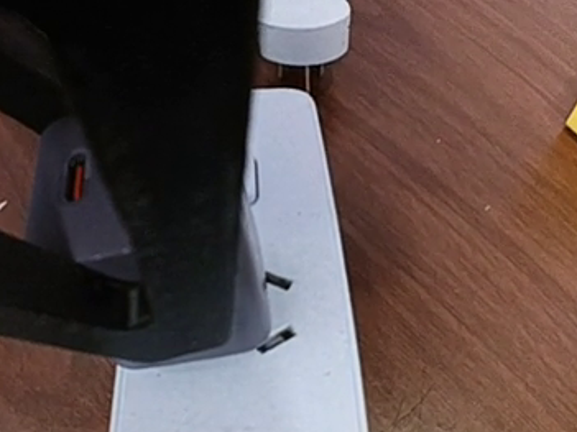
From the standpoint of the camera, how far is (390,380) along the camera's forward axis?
16.4 centimetres

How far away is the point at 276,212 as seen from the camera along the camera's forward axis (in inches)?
4.56

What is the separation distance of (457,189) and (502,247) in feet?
0.086

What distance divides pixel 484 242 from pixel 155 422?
137mm

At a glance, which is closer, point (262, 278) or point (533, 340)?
point (262, 278)

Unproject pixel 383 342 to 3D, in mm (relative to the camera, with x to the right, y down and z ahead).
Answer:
(30, 39, 169)

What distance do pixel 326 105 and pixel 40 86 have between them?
146 mm

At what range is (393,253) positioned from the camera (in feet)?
0.602

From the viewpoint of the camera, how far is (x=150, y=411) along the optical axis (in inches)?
3.39

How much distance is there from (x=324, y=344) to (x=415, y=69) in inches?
6.21

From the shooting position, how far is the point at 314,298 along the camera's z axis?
102 mm

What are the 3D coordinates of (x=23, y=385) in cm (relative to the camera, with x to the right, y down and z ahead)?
(-8.5, 5.4, 15.9)

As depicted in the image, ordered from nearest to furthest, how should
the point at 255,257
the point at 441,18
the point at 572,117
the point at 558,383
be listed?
the point at 255,257
the point at 558,383
the point at 572,117
the point at 441,18

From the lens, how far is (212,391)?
89 mm

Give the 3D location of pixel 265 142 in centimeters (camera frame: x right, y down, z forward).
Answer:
(-0.5, -1.7, 13.1)

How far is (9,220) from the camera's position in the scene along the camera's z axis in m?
0.187

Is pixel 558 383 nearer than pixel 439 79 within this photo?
Yes

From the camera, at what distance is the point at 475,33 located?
0.233 meters

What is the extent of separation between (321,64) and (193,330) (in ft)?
0.524

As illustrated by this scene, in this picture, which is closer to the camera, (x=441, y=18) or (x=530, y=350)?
(x=530, y=350)

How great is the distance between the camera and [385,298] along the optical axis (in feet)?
0.578

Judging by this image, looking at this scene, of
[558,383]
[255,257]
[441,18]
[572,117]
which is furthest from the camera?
[441,18]

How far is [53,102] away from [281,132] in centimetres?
6.4
